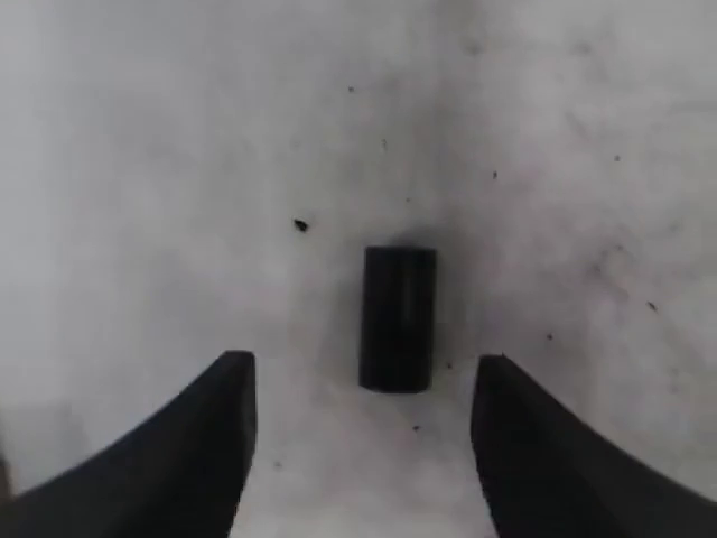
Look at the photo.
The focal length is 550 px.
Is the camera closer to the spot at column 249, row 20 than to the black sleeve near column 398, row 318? no
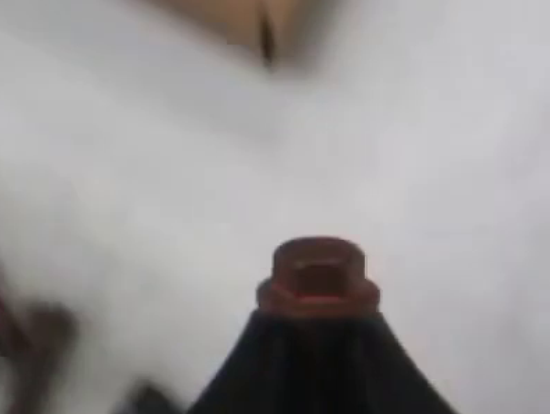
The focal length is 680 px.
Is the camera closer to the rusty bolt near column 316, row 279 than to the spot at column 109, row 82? yes
